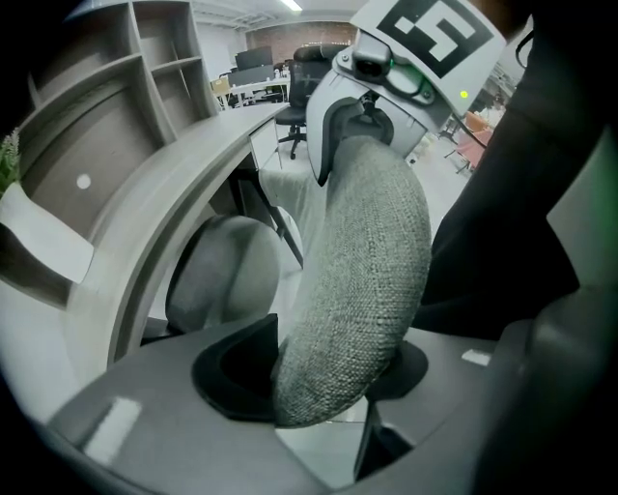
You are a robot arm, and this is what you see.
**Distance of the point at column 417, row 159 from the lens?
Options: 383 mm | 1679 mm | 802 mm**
1679 mm

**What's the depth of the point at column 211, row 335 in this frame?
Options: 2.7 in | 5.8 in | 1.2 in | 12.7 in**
2.7 in

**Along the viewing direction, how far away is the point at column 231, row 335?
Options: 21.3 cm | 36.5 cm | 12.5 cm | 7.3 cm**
7.3 cm

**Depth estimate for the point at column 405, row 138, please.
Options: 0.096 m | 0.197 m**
0.096 m

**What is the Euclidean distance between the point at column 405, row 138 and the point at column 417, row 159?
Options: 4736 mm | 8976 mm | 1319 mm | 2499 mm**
2499 mm

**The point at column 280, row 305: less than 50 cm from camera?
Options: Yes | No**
No

